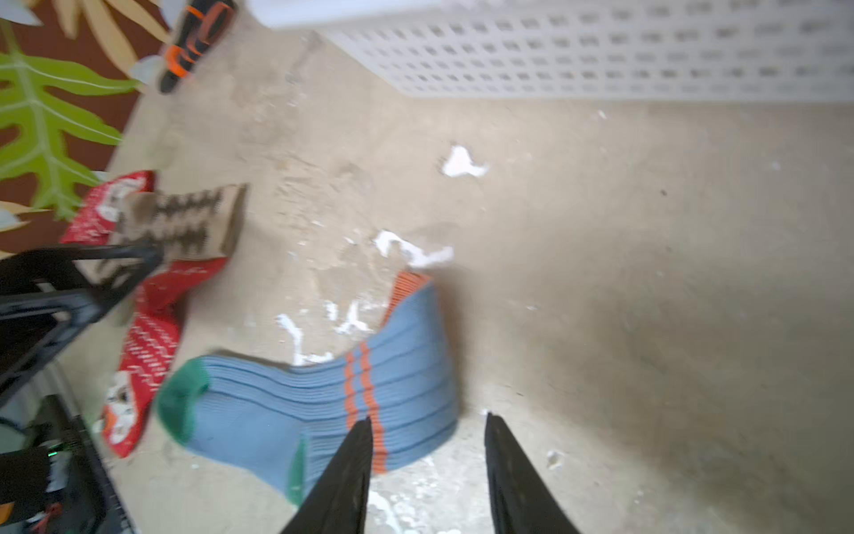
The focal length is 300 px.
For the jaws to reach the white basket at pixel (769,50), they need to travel 122mm to the right, 104mm up and 65mm forward.
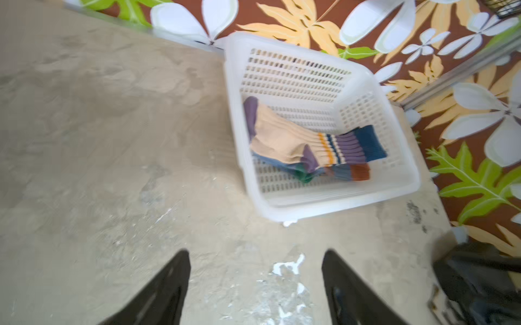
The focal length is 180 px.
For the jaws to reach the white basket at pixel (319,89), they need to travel 137mm to the right, 34mm up and 372mm forward.
